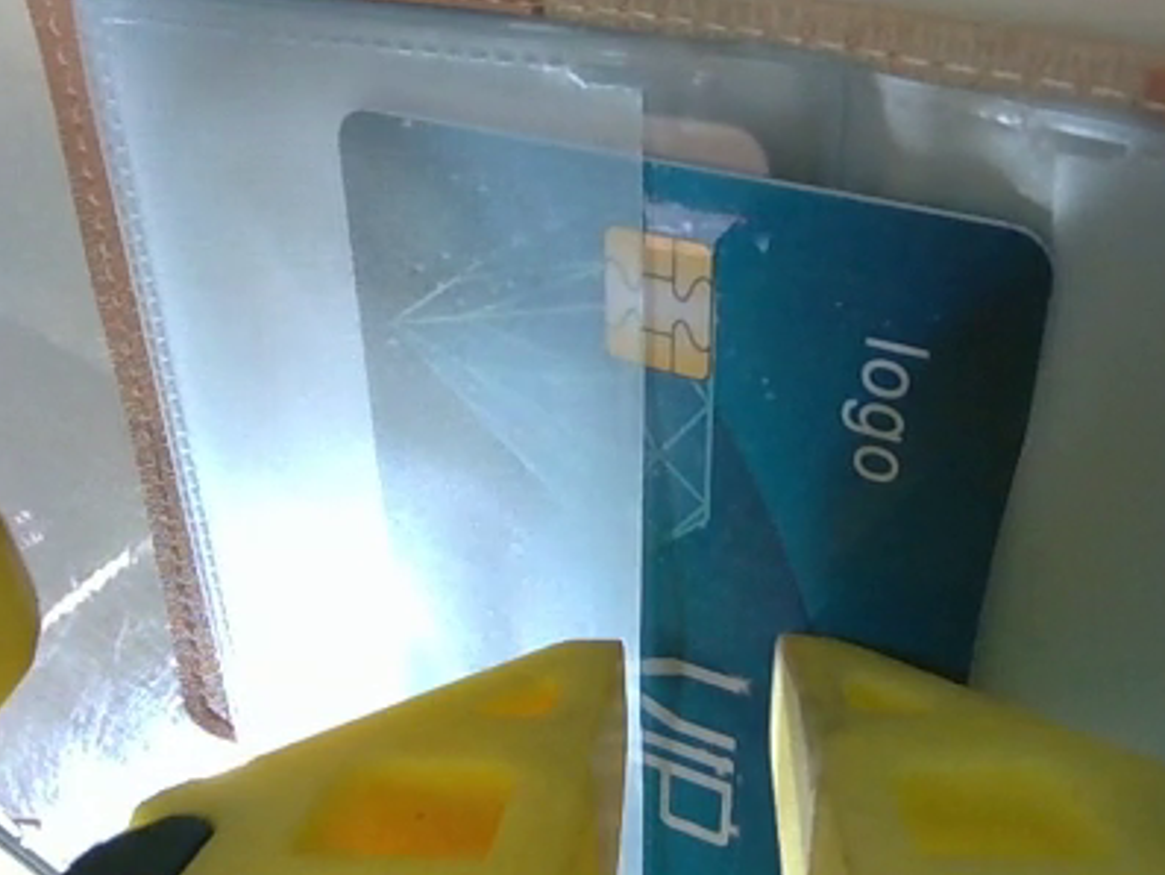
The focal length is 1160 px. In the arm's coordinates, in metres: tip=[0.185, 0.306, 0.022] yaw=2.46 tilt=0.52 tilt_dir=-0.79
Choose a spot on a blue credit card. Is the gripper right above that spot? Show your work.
Blue credit card: pixel (843, 433)
Spot straight below the gripper: (715, 681)
Gap right in the image ≈ 0.009 m
Gap up in the image ≈ 0.025 m
Image right, in the arm's axes = (cos(yaw), sin(yaw)) = (cos(2.46), sin(2.46)) = (-0.777, 0.630)
Image up, in the arm's axes = (-sin(yaw), cos(yaw)) = (-0.630, -0.777)
Move = gap right × image right + gap up × image up = 0.009 × (-0.777, 0.630) + 0.025 × (-0.630, -0.777) = (-0.023, -0.014) m
Goal = tip + move = (0.185, 0.306) + (-0.023, -0.014) = (0.162, 0.292) m
Distance to move = √((-0.023)² + (-0.014)²) = 0.027 m
Lined up (within 0.02 m)? 0.027 ≥ 0.02, so no
